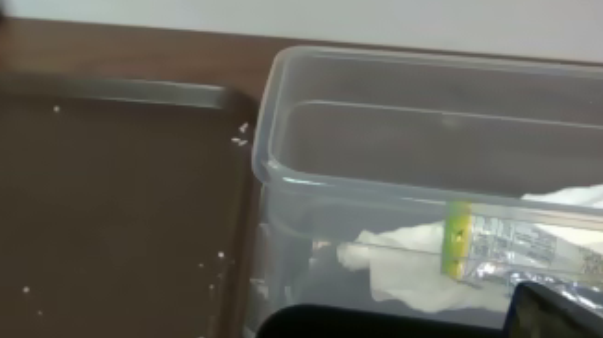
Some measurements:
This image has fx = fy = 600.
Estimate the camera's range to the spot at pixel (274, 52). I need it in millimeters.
581
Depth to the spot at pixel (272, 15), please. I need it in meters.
0.603
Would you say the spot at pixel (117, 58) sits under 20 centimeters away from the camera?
no
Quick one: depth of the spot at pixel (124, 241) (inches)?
13.5
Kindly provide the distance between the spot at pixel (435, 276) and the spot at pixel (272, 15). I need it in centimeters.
36.1
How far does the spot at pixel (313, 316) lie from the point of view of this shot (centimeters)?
26.3
